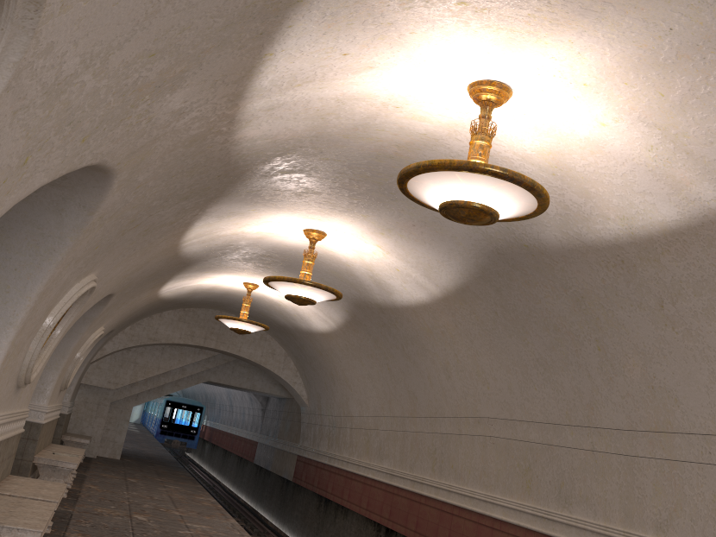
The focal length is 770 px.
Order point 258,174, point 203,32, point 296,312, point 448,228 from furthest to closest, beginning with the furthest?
point 296,312
point 448,228
point 258,174
point 203,32

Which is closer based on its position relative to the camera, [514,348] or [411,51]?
[411,51]

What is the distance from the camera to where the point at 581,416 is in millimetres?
7795

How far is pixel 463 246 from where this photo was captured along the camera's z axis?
813cm

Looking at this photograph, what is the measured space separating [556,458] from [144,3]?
6867mm

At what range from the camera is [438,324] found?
10243 mm

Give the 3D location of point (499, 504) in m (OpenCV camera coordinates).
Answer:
(1.73, 2.90, 9.29)

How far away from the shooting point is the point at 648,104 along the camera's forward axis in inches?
186

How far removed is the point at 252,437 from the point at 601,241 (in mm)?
21460

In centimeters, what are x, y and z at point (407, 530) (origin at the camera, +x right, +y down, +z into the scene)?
(77, 407, 1181)

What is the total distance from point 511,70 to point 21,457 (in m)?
9.33

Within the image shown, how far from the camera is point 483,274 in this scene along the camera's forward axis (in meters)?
8.34

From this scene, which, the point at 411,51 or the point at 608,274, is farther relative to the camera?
the point at 608,274

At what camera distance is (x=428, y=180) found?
15.8ft

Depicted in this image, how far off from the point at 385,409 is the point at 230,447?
58.9 ft

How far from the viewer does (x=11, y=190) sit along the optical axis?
133 inches

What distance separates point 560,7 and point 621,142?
4.71ft

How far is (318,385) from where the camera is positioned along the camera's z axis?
17663 millimetres

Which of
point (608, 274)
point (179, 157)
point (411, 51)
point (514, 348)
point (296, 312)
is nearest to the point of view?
point (411, 51)

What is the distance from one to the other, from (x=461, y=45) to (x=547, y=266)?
318 cm

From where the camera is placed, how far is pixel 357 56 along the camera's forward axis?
4.67 m

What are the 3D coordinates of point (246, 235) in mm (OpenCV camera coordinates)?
(-1456, -432, 10058)

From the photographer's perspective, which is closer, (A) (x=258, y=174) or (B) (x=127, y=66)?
(B) (x=127, y=66)
